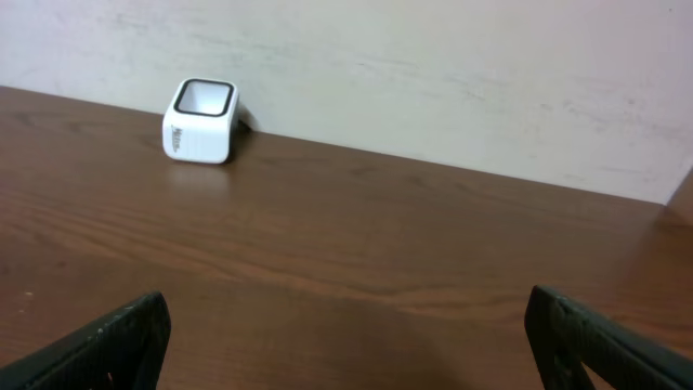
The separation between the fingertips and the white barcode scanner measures 43 cm.
